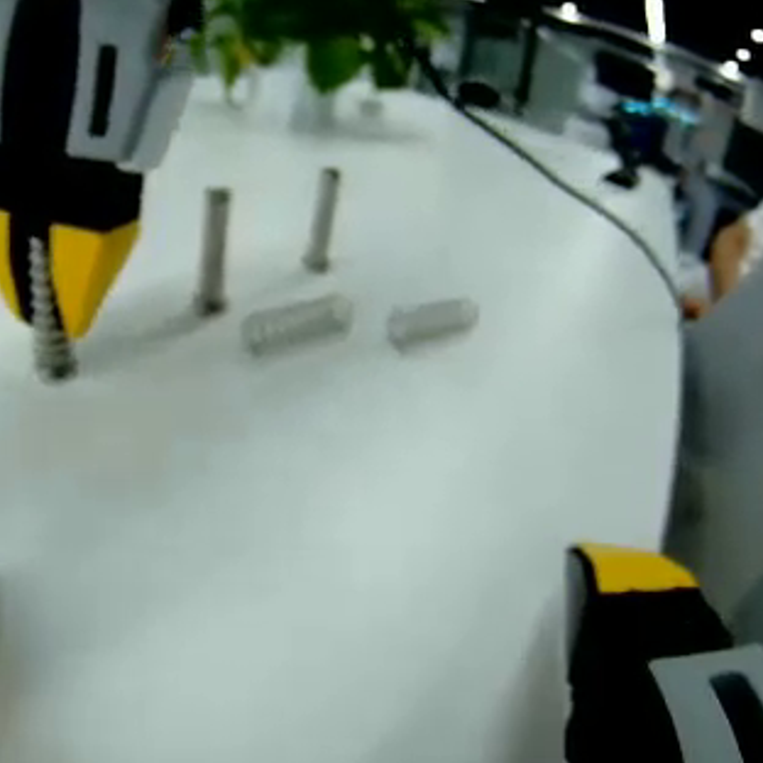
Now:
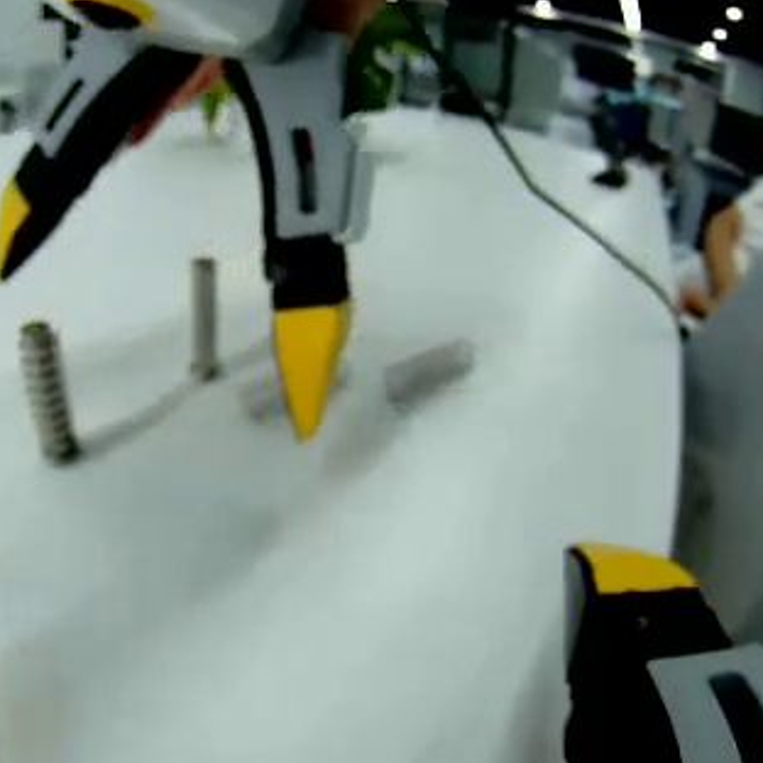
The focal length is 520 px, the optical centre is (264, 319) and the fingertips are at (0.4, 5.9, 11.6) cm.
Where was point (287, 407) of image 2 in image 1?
[289, 345]
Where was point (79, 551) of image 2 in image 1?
[71, 481]
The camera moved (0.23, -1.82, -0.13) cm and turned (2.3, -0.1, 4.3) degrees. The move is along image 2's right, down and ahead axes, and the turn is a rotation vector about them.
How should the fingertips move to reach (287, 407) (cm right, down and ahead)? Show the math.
Same point in image 1: (289, 345)
Lens distortion: small
Corrected for the turn = (289, 345) rotated by (-2.3, 0.1, -4.3) degrees = (293, 364)
Shift in y = 364 - 407 = -43 px
Pixels from centre = 364 - 319 = 45 px
Depth = (focal length * move down - pixels from centre * move ahead) / shift = (520 * (-1.82) - 45 * (-0.13)) / (-43) = (-946.4 - (-5.85)) / (-43) = -940.55 / (-43) = 21.9 cm
Right of the camera = (x - centre x) * depth / focal length = (287 - 264) * 21.9 / 520 = 1.0 cm
Down from the camera = (y - centre y) * depth / focal length = (407 - 319) * 21.9 / 520 = 3.7 cm
Offset = (right, down, depth) - fingertips = (1.0, 3.7, 21.9) - (0.4, 5.9, 11.6) = (0.6, -2.2, 10.3) cm
If I closed now, would that point be between the fingertips? no
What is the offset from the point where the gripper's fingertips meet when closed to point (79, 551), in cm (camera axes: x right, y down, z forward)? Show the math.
Same point in image 1: (71, 481)
Lens distortion: too large to triangulate
Estimated depth: about 15.4 cm
Right of the camera: about -6.2 cm
Down from the camera: about 7.8 cm
Offset = (right, down, depth) - fingertips = (-6.2, 7.8, 15.4) - (0.4, 5.9, 11.6) = (-6.6, 1.9, 3.8) cm
If I closed now, would that point be between the fingertips? no
